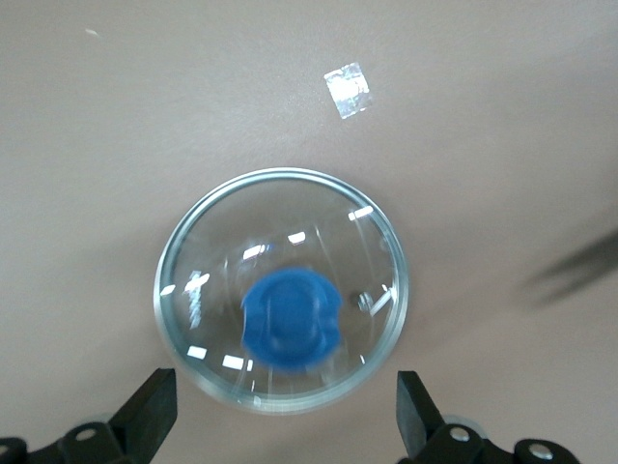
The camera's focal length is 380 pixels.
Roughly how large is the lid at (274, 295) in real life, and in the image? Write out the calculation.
Actual size ≈ 17.3 cm
Endpoints: (182, 365), (383, 214)
Apparent size = √((383 - 182)² + (365 - 214)²) = 251 px
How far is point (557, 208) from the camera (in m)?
0.275
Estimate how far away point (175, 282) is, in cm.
24.9
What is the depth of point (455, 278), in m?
0.273
